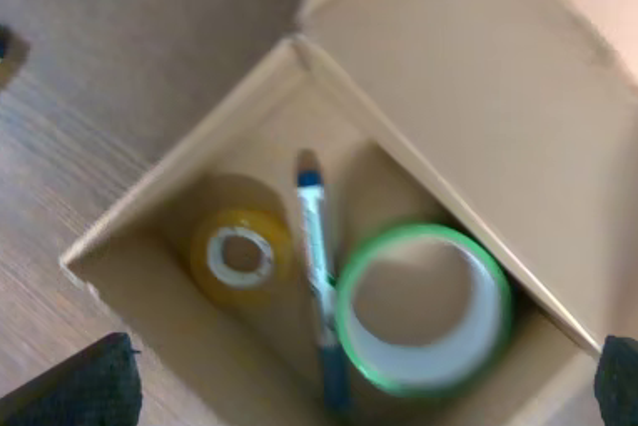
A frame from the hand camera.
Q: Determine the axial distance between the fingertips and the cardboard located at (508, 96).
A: 17.9 cm
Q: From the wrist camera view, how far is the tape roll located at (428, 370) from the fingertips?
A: 22.6 cm
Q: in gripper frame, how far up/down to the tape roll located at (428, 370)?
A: 16.1 cm down
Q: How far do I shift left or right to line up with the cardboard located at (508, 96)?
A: 6.4 cm right
